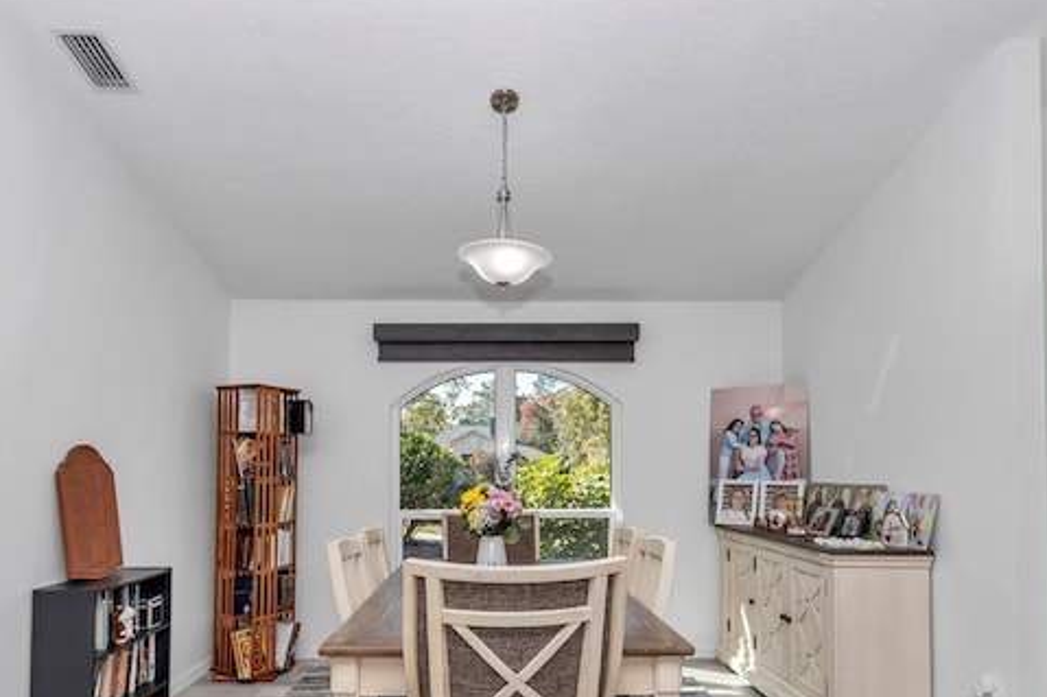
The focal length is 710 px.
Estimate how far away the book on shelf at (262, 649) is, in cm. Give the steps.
Edge pixels: (263, 619), (262, 679)
Actual size ≈ 37.1 cm
Size in the image = sqrt((263 - 262)^2 + (679 - 619)^2) = 60 px
Depth = focal length * actual size / size in the image = 710 * 37.1 / 60 = 439.0 cm
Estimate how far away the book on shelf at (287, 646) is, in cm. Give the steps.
Edge pixels: (288, 621), (285, 671)
Actual size ≈ 32.5 cm
Size in the image = sqrt((288 - 285)^2 + (671 - 621)^2) = 50 px
Depth = focal length * actual size / size in the image = 710 * 32.5 / 50 = 461.5 cm
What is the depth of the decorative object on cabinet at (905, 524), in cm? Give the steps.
Edge pixels: (879, 521), (936, 521)
Actual size ≈ 26.8 cm
Size in the image = 936 - 879 = 57 px
Depth = focal length * actual size / size in the image = 710 * 26.8 / 57 = 333.8 cm
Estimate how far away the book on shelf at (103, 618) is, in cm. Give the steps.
Edge pixels: (105, 592), (102, 651)
Actual size ≈ 23.5 cm
Size in the image = sqrt((105 - 102)^2 + (651 - 592)^2) = 59 px
Depth = focal length * actual size / size in the image = 710 * 23.5 / 59 = 282.8 cm
